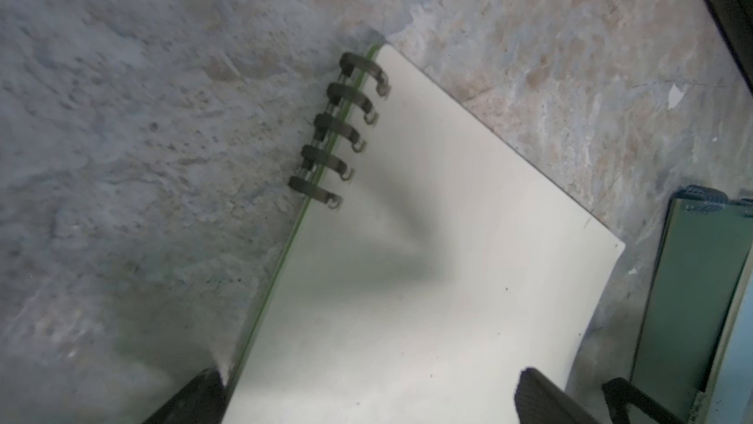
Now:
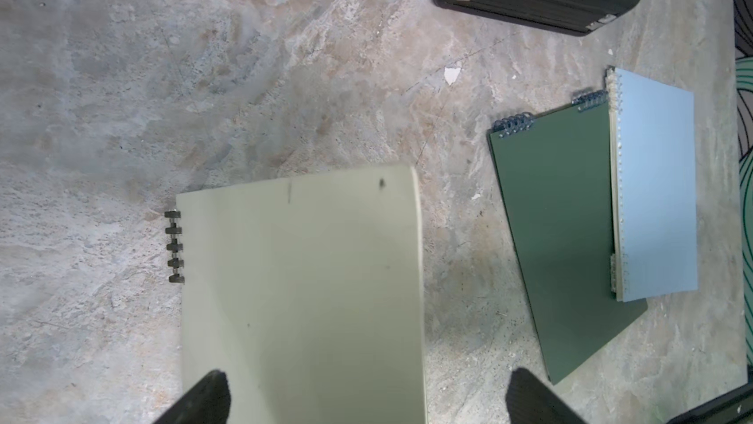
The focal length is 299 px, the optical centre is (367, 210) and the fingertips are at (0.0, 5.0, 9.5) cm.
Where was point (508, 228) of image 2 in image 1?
[640, 325]
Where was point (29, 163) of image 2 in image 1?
out of view
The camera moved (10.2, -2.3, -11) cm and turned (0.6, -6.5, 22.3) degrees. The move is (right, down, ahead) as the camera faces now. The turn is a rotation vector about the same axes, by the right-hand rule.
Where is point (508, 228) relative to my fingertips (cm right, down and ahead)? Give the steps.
In image 1: (640, 325)
Lens distortion: small
Corrected for the turn = (640, 325) rotated by (-0.6, 6.5, -22.3) degrees = (739, 209)
Parallax in x = 739 - 508 = 231 px
Pixels from centre = 739 - 367 = 372 px
Depth = (focal length * move right - pixels from centre * move ahead) / parallax = (299 * 10.2 - 372 * (-11)) / 231 = (3049.8 - (-4092)) / 231 = 7141.8 / 231 = 30.9 cm
Right of the camera ~ 14.6 cm
Down from the camera ~ 1.7 cm
Offset = (right, down, depth) - fingertips = (14.6, 1.7, 30.9) - (0.0, 5.0, 9.5) = (14.6, -3.3, 21.4) cm
Would the fingertips close on that exact spot? no
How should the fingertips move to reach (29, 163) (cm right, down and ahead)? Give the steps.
In image 1: out of view, so can't triangulate
Depth by eye ~ 17.9 cm
Right of the camera = (x - centre x) * depth / focal length = (29 - 367) * 17.9 / 299 = -20.2 cm
Down from the camera = (y - centre y) * depth / focal length = (163 - 210) * 17.9 / 299 = -2.8 cm
Offset = (right, down, depth) - fingertips = (-20.2, -2.8, 17.9) - (0.0, 5.0, 9.5) = (-20.2, -7.8, 8.4) cm
Would the fingertips close on that exact spot? no
